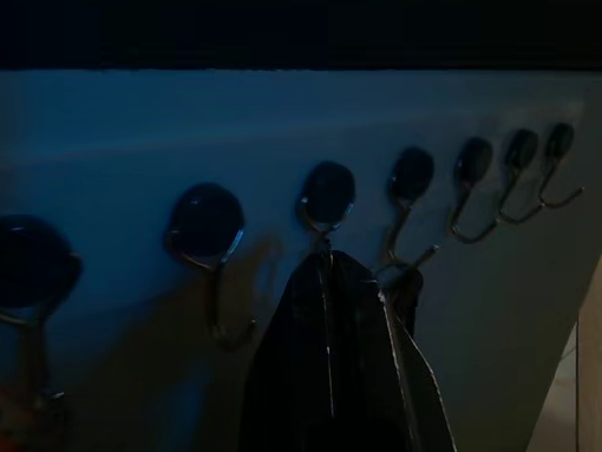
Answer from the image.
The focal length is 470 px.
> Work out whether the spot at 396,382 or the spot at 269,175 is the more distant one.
the spot at 269,175
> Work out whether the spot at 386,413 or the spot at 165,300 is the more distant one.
the spot at 165,300
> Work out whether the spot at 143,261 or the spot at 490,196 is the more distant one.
the spot at 490,196
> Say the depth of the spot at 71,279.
9.1 cm
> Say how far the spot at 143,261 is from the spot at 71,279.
1.6 cm
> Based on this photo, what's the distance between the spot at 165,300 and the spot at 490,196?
15.9 cm
